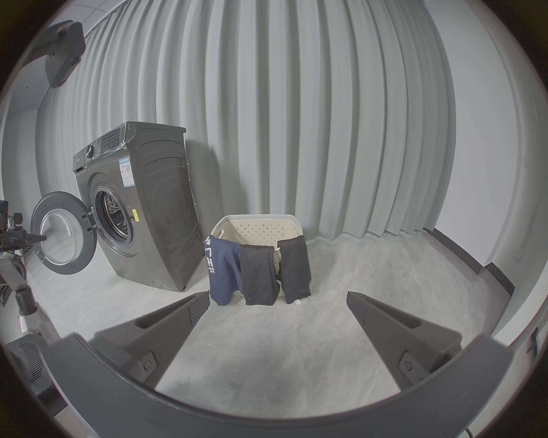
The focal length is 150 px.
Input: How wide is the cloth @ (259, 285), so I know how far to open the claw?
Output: roughly 5.3 inches
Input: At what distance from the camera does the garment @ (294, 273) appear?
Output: roughly 22.4 inches
